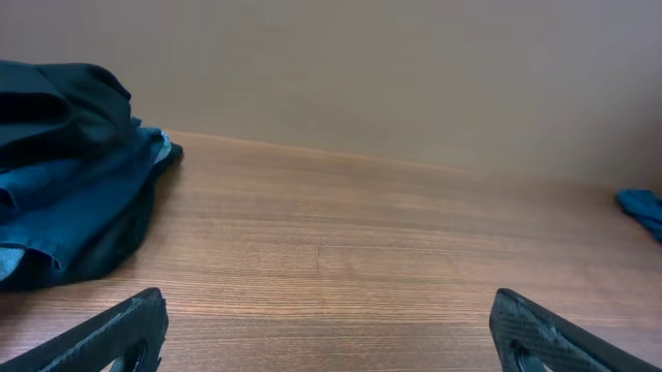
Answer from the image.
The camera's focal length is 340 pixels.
how far the spot at (250, 41) from the spot at (399, 41)
Answer in m.

Roughly 0.240 m

What depth would a depth sensor at the camera report for the spot at (250, 41)? Answer in m.

Roughly 0.524 m

Can you tell how far the spot at (247, 210) is from the camera? Answer in m.

Roughly 0.427 m

